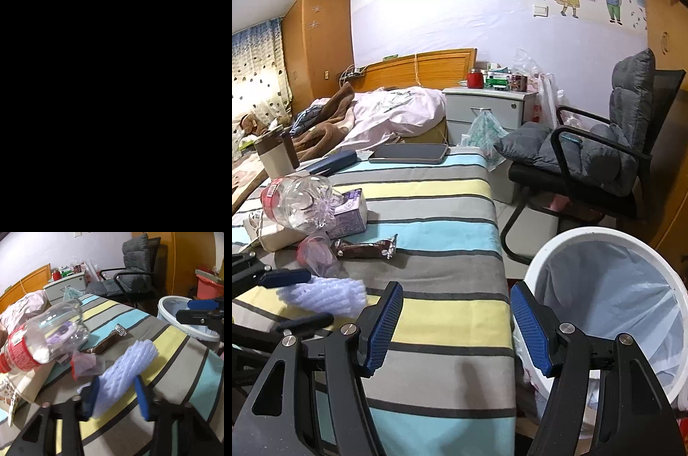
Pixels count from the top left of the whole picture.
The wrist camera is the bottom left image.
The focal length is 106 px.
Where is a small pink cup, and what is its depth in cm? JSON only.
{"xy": [85, 363], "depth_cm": 12.7}
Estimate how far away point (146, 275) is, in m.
0.52
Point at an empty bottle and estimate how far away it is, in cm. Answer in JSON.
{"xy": [45, 339], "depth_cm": 8.8}
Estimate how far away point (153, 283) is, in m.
0.59
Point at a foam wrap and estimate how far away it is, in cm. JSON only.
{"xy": [127, 368], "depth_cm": 11.4}
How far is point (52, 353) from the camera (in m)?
0.10
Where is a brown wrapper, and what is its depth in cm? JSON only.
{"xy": [106, 343], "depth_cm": 17.0}
